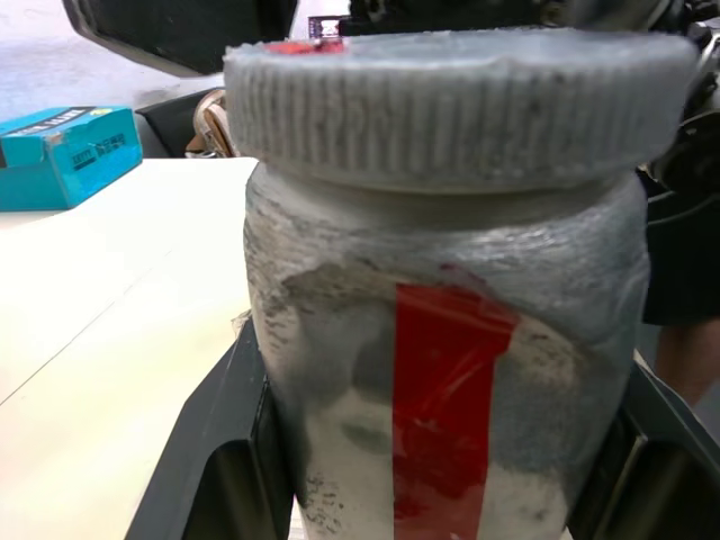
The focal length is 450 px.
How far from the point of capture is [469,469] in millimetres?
57

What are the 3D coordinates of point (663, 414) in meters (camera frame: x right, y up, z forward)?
(0.042, -0.020, 0.060)

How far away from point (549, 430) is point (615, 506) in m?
0.018

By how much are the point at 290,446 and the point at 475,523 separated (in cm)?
2.9

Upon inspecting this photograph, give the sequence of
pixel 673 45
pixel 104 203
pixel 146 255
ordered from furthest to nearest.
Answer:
pixel 104 203 > pixel 146 255 > pixel 673 45

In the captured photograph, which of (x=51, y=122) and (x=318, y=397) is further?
(x=51, y=122)

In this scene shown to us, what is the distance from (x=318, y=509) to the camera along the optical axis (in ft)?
0.223

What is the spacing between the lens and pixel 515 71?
45mm

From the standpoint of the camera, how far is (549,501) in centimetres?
6.2

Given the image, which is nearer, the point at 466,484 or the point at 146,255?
the point at 466,484

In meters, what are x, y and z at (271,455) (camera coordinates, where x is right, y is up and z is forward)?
(-0.013, -0.027, 0.064)

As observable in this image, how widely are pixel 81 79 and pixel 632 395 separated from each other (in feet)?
3.262

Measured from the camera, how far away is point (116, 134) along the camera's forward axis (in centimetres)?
65.1

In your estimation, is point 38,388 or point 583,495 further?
point 38,388

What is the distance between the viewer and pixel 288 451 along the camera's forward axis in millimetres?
67

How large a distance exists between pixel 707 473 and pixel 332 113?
63 millimetres

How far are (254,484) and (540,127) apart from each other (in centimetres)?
5.8

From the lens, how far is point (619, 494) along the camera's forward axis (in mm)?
61

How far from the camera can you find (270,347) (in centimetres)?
6.0

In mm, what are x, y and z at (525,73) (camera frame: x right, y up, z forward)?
(17, 20, 45)

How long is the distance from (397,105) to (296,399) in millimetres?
40

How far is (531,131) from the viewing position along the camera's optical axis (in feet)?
0.158

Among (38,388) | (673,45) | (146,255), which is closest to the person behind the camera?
(673,45)
